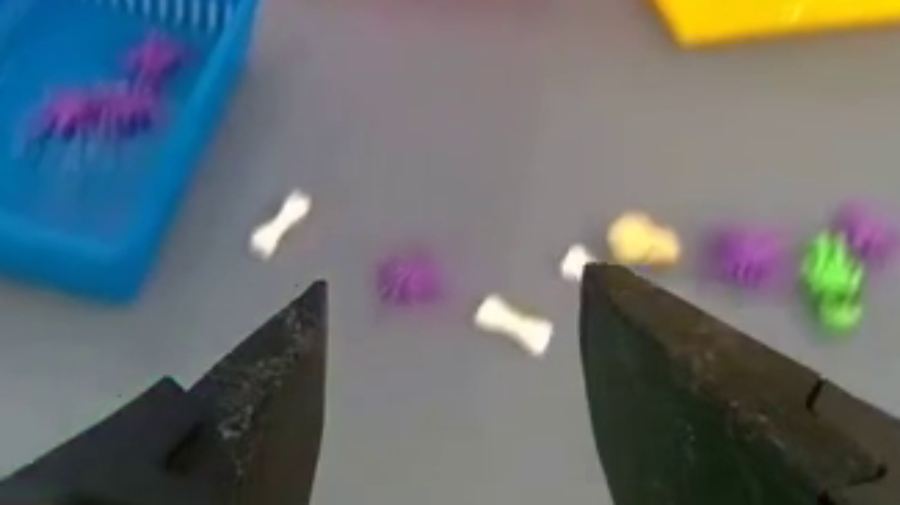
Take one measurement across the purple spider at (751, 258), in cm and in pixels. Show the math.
Physical span ≈ 2.7 cm
Edge pixels: (710, 258), (785, 258)
Span in the image = 785 - 710 = 75 px
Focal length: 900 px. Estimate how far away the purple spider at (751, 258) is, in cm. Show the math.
Depth = focal length · physical span / span in the image = 900 · 2.7 / 75 = 32.4 cm
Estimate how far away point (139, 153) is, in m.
0.33
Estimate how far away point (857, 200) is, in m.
0.34
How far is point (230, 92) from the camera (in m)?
0.34
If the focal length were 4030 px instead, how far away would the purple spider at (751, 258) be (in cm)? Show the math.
Depth = focal length · physical span / span in the image = 4030 · 2.7 / 75 = 145.1 cm
